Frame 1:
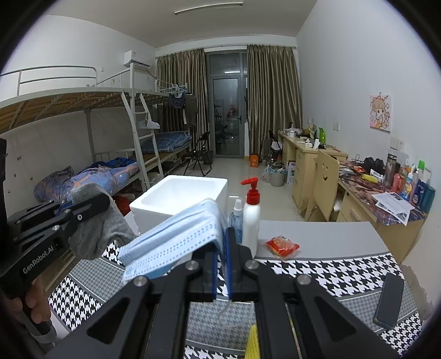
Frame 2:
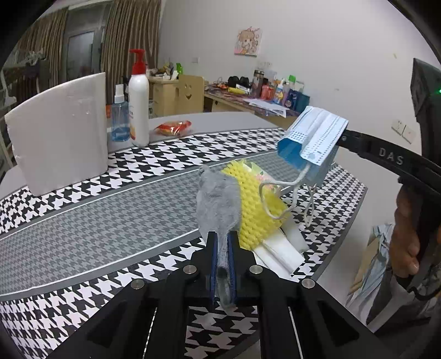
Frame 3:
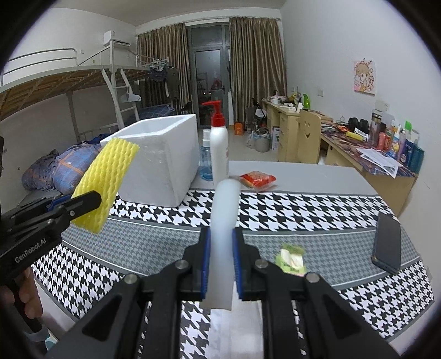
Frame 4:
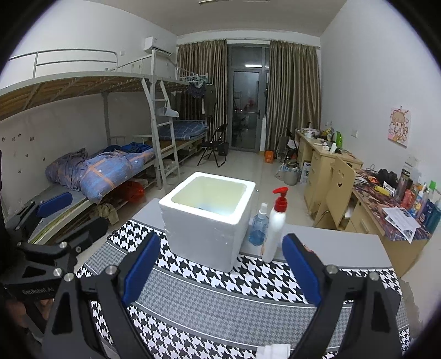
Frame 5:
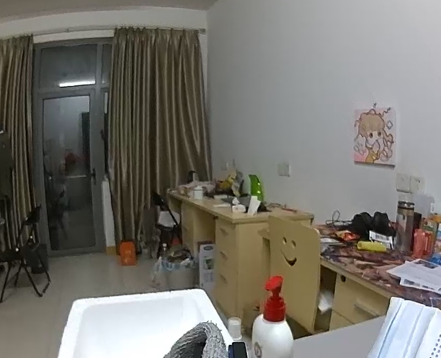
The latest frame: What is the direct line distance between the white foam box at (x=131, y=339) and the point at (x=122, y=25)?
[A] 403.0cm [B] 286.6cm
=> A
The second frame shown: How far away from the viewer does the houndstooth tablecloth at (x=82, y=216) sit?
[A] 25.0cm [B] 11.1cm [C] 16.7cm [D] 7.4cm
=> C
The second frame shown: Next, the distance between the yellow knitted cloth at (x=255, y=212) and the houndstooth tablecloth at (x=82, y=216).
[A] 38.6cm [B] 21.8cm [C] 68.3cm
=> B
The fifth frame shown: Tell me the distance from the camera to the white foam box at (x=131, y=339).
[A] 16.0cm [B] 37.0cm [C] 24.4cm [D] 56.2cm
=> B
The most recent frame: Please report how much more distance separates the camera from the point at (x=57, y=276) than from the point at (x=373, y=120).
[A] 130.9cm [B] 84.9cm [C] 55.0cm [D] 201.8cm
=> A
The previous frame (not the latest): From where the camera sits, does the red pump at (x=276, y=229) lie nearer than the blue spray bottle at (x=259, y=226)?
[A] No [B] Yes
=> B
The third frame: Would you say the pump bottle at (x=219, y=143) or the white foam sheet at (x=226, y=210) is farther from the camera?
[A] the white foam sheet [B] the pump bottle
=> B
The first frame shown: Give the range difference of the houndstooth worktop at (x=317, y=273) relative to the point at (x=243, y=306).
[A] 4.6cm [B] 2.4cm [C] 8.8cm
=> A
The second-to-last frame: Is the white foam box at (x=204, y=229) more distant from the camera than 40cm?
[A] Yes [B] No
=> B
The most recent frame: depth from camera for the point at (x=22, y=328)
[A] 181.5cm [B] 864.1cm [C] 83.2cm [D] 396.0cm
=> A
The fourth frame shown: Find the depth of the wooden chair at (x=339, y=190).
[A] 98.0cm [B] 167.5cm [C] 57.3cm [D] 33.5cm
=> A
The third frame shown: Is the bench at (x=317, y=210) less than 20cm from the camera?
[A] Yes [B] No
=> B
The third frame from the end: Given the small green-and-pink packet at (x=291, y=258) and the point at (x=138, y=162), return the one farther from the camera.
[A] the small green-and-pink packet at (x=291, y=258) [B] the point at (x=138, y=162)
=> B
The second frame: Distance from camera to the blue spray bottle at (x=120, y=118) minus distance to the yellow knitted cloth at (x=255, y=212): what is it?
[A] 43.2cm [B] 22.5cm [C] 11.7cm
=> C
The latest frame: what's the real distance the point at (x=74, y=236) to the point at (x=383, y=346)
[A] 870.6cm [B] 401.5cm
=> B
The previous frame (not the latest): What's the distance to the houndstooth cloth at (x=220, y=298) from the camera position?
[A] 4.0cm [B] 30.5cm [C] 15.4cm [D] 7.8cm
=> B
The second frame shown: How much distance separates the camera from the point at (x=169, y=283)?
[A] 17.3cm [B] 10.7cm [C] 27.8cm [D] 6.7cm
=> D
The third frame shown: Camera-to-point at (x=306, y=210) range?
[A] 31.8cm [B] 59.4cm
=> A
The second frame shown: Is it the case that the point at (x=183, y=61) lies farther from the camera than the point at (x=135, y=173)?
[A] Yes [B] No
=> A
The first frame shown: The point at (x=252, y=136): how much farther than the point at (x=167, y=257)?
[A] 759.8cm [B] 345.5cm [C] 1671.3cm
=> B
